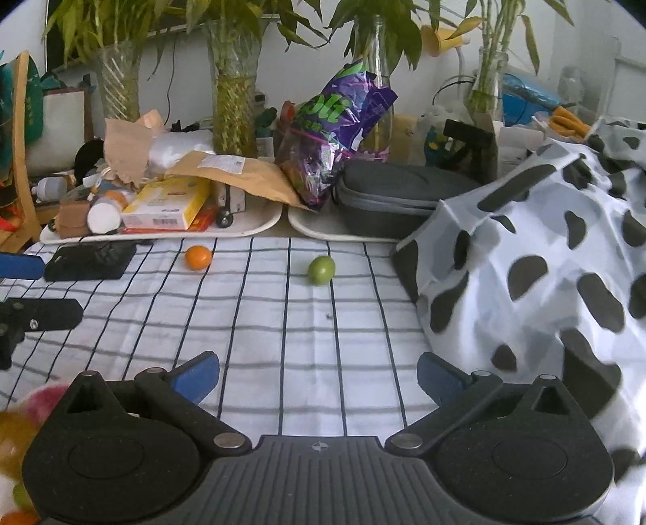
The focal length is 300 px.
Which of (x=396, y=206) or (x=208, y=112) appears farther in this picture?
(x=208, y=112)

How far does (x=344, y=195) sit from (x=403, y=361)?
0.20 m

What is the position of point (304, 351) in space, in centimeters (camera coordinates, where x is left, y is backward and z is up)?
(1.2, -24.9, -5.8)

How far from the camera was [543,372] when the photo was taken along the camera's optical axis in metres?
0.17

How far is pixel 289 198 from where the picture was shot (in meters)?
0.38

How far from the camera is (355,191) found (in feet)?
1.10

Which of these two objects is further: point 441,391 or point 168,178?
point 168,178

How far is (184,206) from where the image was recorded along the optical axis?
367mm

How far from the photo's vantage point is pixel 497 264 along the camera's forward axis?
0.24m

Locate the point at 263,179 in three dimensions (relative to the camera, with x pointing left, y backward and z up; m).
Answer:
(0.072, -0.370, 0.131)

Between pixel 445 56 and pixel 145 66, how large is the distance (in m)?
1.01

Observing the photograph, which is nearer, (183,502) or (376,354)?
(183,502)

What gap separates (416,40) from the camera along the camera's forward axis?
1.178 feet

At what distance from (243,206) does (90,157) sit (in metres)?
0.65

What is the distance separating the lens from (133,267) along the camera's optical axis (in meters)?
0.32

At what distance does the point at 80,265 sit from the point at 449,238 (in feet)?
1.46

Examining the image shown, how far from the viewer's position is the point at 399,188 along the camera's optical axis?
328 millimetres

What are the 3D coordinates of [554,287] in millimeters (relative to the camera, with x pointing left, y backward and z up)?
(-218, -217, -6)

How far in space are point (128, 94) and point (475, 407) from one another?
0.62m

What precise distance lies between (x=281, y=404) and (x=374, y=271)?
0.19 metres

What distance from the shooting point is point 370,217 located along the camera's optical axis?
1.096 ft

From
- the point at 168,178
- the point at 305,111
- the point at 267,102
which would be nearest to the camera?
the point at 305,111

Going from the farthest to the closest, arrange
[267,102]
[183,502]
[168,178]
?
1. [267,102]
2. [168,178]
3. [183,502]
